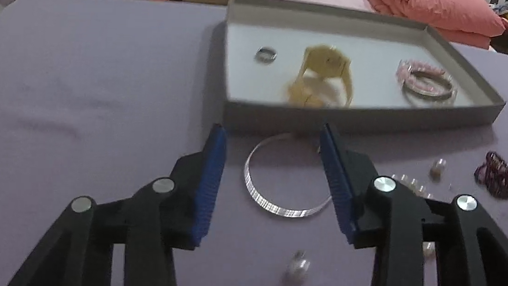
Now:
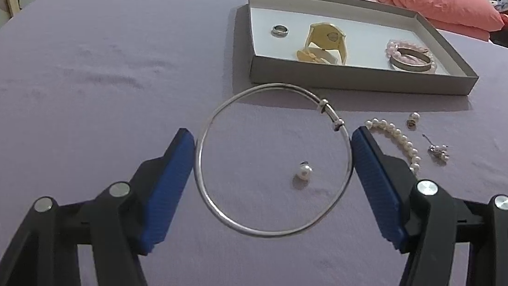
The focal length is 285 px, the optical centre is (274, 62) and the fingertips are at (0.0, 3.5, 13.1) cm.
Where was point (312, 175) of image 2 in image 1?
[310, 271]
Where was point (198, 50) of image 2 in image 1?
[158, 86]
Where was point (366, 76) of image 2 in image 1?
[379, 118]
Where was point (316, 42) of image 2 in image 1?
[312, 68]
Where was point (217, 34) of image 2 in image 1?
[186, 62]
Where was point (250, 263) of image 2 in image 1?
out of view
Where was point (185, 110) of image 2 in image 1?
[131, 170]
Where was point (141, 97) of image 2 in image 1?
[79, 151]
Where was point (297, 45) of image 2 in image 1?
[289, 74]
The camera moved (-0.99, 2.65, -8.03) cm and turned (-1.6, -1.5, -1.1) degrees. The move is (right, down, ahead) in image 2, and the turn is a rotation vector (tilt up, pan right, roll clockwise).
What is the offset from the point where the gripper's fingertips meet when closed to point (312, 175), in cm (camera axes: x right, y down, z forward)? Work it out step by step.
Same point in image 1: (310, 271)
Lens distortion: too large to triangulate
Depth ~ 21.9 cm
Right of the camera ~ 3.1 cm
Down from the camera ~ 9.2 cm
Offset = (right, down, depth) - fingertips = (3.1, 9.2, 21.9) - (0.0, 3.5, 13.1) = (3.1, 5.7, 8.8) cm
Between the fingers? no
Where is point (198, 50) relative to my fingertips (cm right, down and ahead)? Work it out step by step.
Same point in image 1: (158, 86)
Lens distortion: too large to triangulate
Depth ~ 33.1 cm
Right of the camera ~ -9.1 cm
Down from the camera ~ -1.4 cm
Offset = (right, down, depth) - fingertips = (-9.1, -1.4, 33.1) - (0.0, 3.5, 13.1) = (-9.1, -4.9, 20.0) cm
Between the fingers? no
